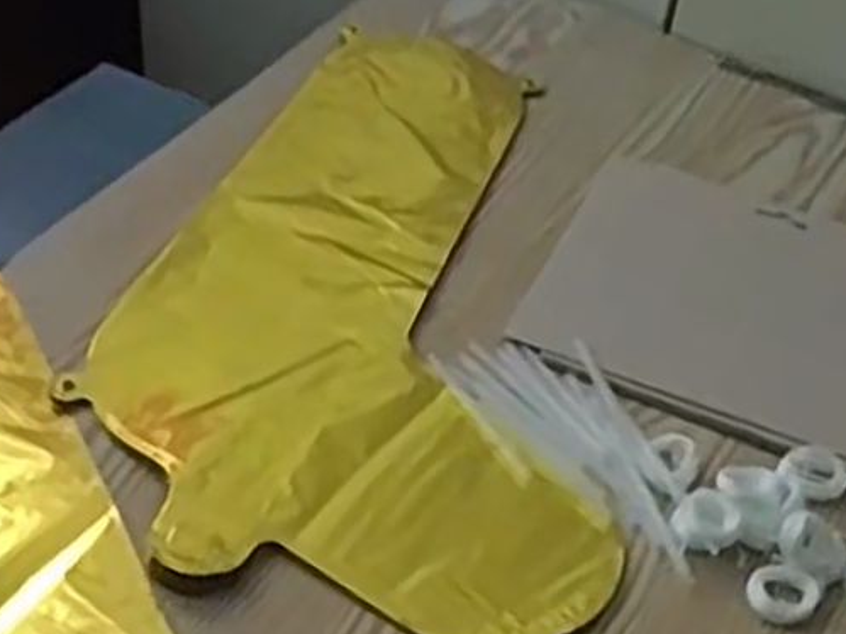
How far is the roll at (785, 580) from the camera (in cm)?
51.3
